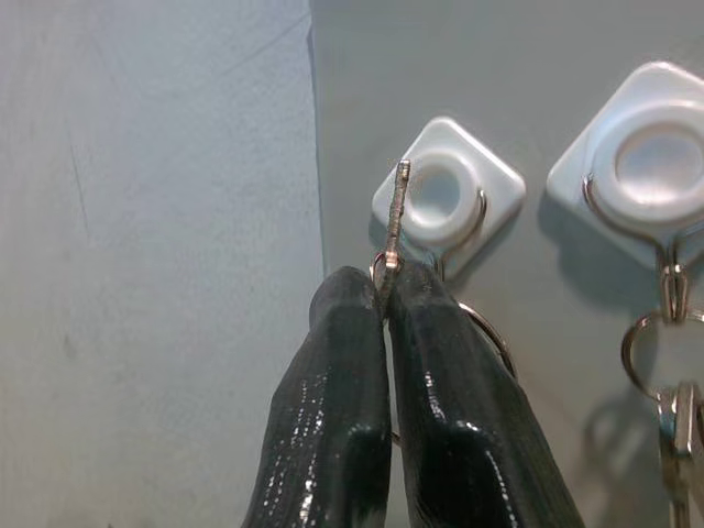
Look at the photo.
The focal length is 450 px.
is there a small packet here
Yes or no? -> no
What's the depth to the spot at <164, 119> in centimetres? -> 24.0
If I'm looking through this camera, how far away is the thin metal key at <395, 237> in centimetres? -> 12.4
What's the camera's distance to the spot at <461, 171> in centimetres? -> 12.6
